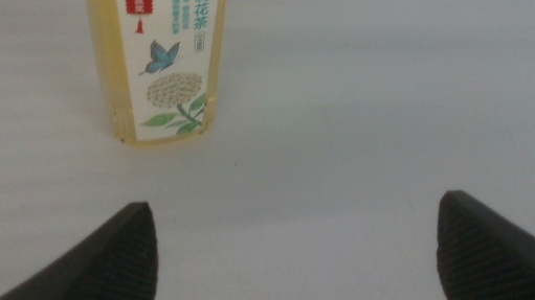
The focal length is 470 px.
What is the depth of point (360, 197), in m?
0.294
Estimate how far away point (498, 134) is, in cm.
35.6
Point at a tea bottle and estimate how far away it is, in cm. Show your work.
Position in the image: (164, 39)
Opposite edges: (93, 35), (221, 35)
Size in pixels = 221 - 93 = 128 px
Real size: about 6.0 cm
Depth = focal length * real size / size in pixels = 470 * 6.0 / 128 = 22.0 cm
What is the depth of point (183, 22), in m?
0.222
